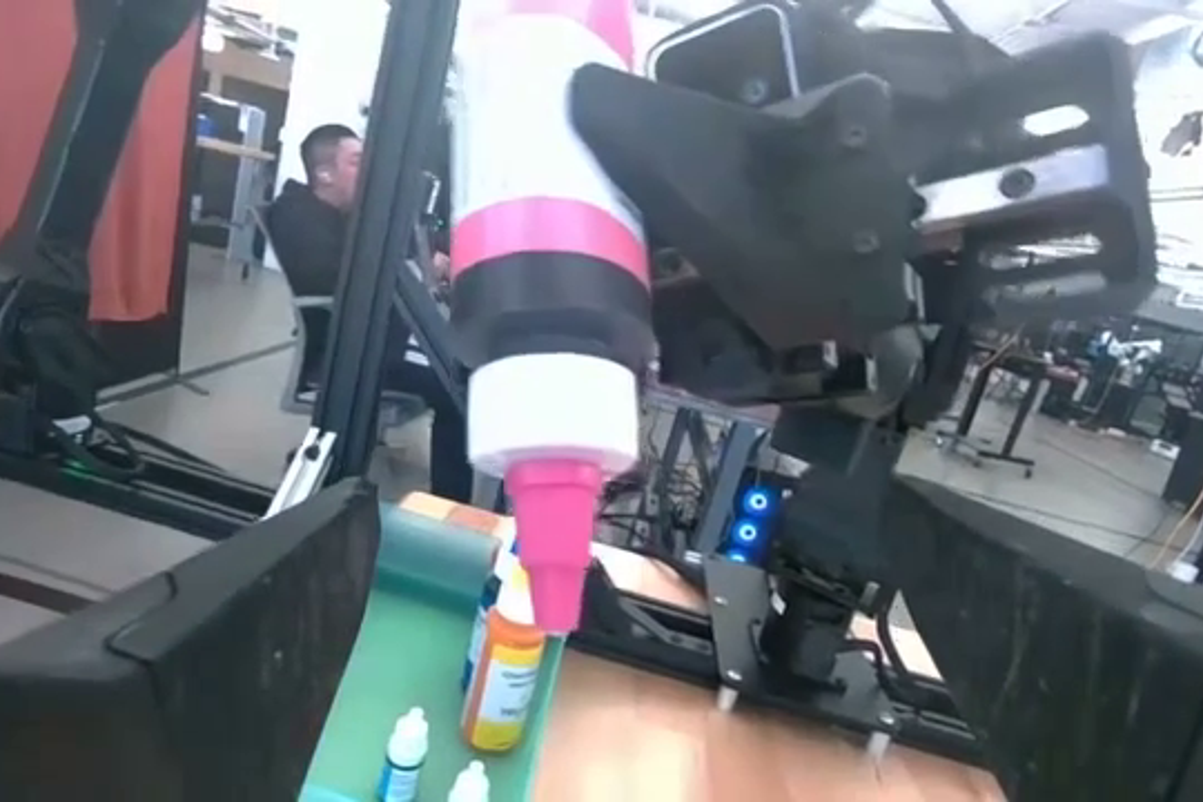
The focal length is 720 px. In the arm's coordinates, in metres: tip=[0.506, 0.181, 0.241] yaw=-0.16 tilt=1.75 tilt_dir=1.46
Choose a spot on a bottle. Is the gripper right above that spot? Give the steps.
Bottle: pixel (542, 248)
Spot straight below the gripper: (639, 517)
Offset right in the picture ≈ -0.024 m
Offset up in the picture ≈ 0.005 m
Picture right, in the arm's axes = (cos(yaw), sin(yaw)) = (cos(-0.16), sin(-0.16)) = (0.987, -0.159)
Picture up, in the arm's axes = (-sin(yaw), cos(yaw)) = (0.159, 0.987)
Move = offset right × picture right + offset up × picture up = -0.024 × (0.987, -0.159) + 0.005 × (0.159, 0.987) = (-0.023, 0.009) m
Target = tip + move = (0.506, 0.181) + (-0.023, 0.009) = (0.483, 0.190) m
Length of the move = √((-0.023)² + 0.009²) = 0.025 m
Lined up (within 0.02 m)? 0.025 ≥ 0.02, so no
